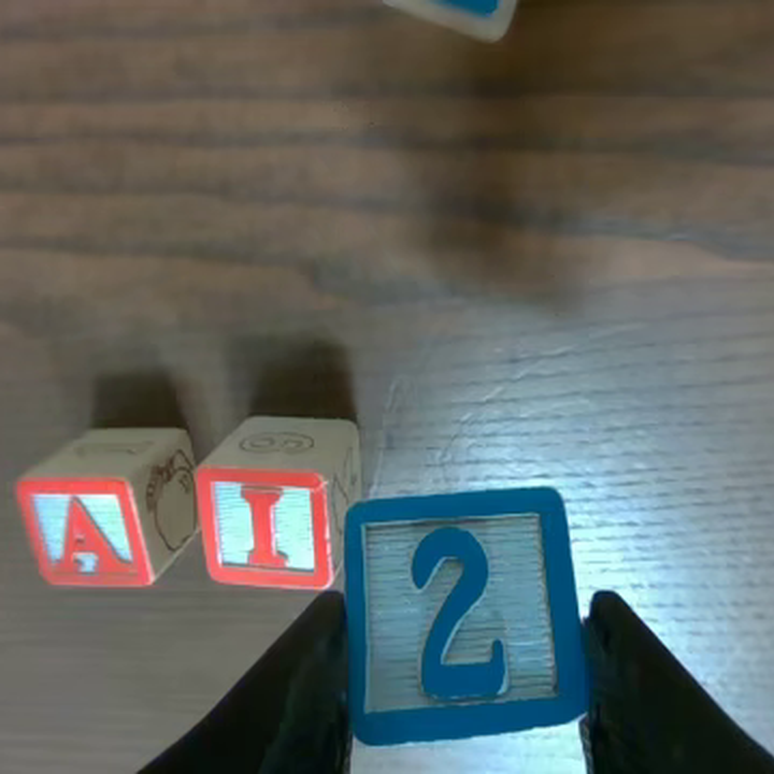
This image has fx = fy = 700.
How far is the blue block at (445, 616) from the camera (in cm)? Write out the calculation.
Real size ~ 2.8 cm
Opposite edges: (348, 625), (577, 605)
Apparent size = sqrt((577 - 348)**2 + (625 - 605)**2) = 230 px
Depth = focal length * real size / apparent size = 700 * 2.8 / 230 = 8.5 cm
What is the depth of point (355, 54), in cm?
15.0
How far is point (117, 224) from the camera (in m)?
0.169
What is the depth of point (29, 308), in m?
0.179
